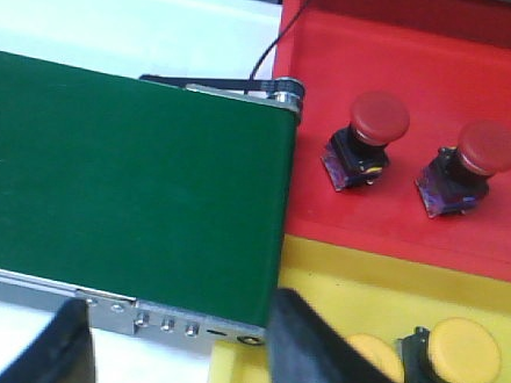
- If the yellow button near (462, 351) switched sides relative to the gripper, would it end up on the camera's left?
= yes
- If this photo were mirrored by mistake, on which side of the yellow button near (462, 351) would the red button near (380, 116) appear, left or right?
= right
